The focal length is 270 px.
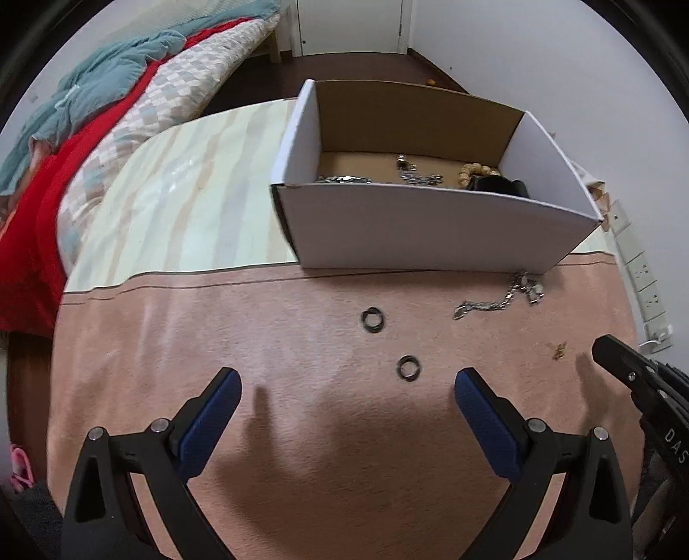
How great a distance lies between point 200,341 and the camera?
138 millimetres

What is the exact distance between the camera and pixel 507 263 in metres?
0.145

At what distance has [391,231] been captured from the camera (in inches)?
4.76

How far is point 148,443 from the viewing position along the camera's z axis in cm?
5.1

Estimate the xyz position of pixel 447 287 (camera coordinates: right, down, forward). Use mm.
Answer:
(61, -3, 153)

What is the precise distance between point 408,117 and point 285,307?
0.166m

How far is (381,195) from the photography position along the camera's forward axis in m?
0.098

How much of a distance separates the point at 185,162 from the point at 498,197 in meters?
0.268

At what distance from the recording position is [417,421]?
0.402 ft

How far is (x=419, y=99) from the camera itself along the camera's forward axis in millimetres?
151

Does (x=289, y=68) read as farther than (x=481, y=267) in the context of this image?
Yes

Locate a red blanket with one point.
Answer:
[30, 241]

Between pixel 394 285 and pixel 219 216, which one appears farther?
pixel 219 216

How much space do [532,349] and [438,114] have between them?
182 mm

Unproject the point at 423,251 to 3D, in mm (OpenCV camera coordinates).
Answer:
(41, -22, 137)

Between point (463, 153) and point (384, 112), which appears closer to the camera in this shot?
point (384, 112)

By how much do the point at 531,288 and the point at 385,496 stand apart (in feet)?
0.524

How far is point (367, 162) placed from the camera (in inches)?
7.70
